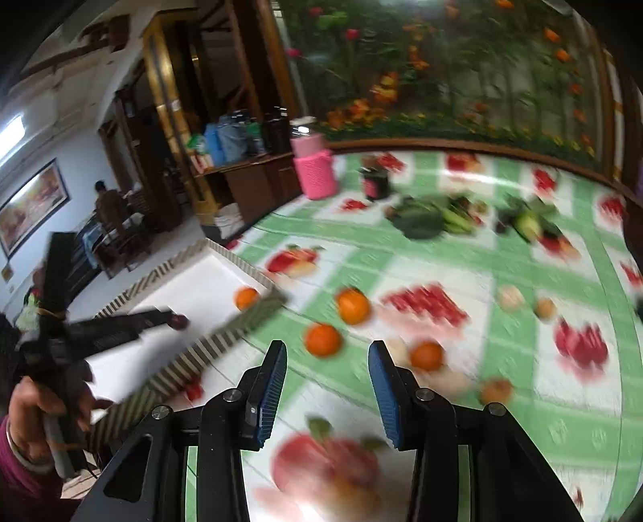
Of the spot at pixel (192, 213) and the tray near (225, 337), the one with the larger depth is the spot at pixel (192, 213).
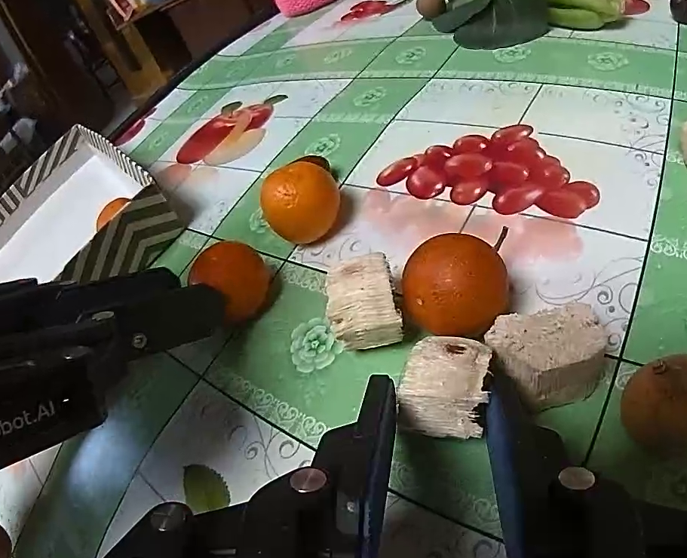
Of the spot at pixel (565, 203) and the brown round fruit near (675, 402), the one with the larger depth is the spot at pixel (565, 203).
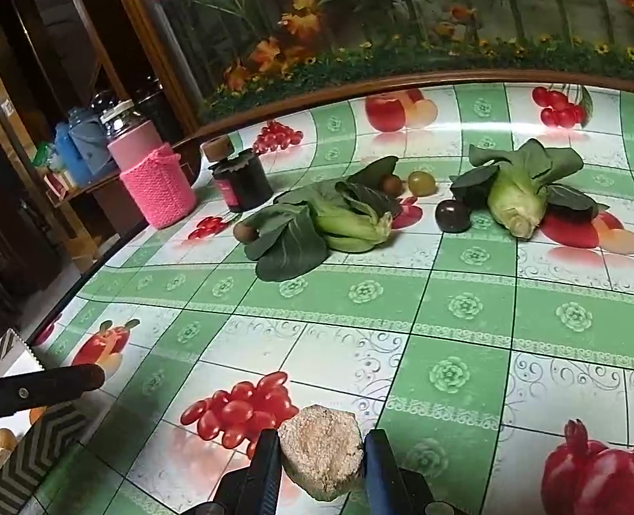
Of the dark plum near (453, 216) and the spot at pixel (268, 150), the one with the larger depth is the spot at pixel (268, 150).
